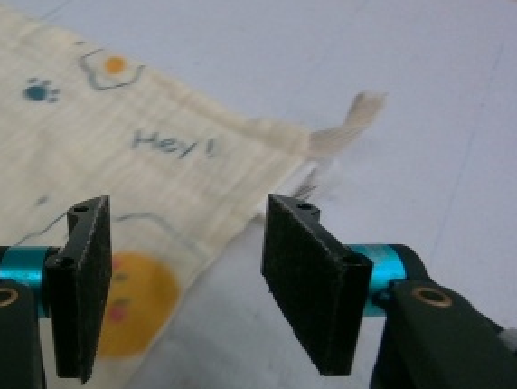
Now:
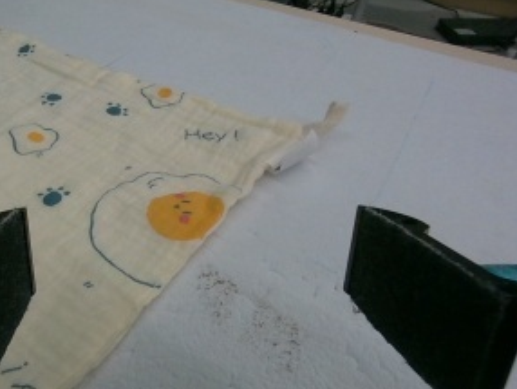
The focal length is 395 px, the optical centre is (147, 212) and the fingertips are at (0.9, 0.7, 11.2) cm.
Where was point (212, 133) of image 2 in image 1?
[175, 141]
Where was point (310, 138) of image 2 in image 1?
[321, 156]
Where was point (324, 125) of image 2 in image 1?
[345, 133]
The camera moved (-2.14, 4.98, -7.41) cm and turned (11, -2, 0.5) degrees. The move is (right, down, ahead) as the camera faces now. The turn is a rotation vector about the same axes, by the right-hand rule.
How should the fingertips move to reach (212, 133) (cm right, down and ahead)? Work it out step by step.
In image 1: (175, 141)
Lens distortion: small
With the camera's turn undone = (175, 141) rotated by (-11, 2, -0.5) degrees = (188, 217)
Parallax in y = 217 - 133 = 84 px
Pixels from centre = 217 - 212 = 5 px
Depth = (focal length · move down - pixels from centre · move ahead) / parallax = (395 · 4.98 - 5 · (-7.41)) / 84 = (1967.1 - (-37.05)) / 84 = 2004.15 / 84 = 23.9 cm
Right of the camera = (x - centre x) · depth / focal length = (212 - 147) · 23.9 / 395 = 3.9 cm
Down from the camera = (y - centre y) · depth / focal length = (133 - 212) · 23.9 / 395 = -4.8 cm
From the fingertips = (right, down, depth) - fingertips = (3.9, -4.8, 23.9) - (0.9, 0.7, 11.2) = (3.0, -5.5, 12.7) cm
Between the fingers? no
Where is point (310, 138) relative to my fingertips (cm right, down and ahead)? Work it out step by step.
In image 1: (321, 156)
Lens distortion: small
With the camera's turn undone = (321, 156) rotated by (-11, 2, -0.5) degrees = (336, 230)
Parallax in y = 230 - 138 = 92 px
Pixels from centre = 230 - 212 = 18 px
Depth = (focal length · move down - pixels from centre · move ahead) / parallax = (395 · 4.98 - 18 · (-7.41)) / 92 = (1967.1 - (-133.38)) / 92 = 2100.48 / 92 = 22.8 cm
Right of the camera = (x - centre x) · depth / focal length = (310 - 147) · 22.8 / 395 = 9.4 cm
Down from the camera = (y - centre y) · depth / focal length = (138 - 212) · 22.8 / 395 = -4.3 cm
From the fingertips = (right, down, depth) - fingertips = (9.4, -4.3, 22.8) - (0.9, 0.7, 11.2) = (8.5, -5.0, 11.6) cm
Between the fingers? no
